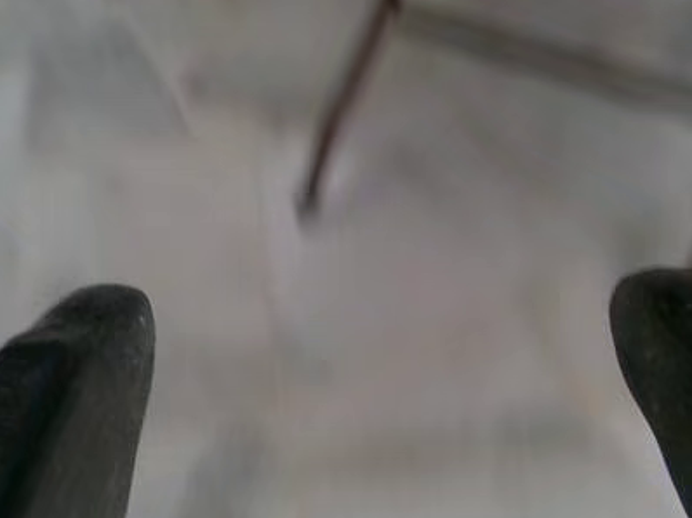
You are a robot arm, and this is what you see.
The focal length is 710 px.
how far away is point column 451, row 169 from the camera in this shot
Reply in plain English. 85.9 centimetres, roughly.
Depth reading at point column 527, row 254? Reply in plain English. Approximately 82.0 centimetres.
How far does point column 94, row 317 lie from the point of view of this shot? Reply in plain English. 7.8 centimetres, roughly.
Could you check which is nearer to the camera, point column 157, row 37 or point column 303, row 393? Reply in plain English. The closer one is point column 303, row 393.
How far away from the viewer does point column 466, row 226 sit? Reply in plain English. That's 83.5 centimetres.
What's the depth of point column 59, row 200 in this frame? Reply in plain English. Depth: 87.4 centimetres.
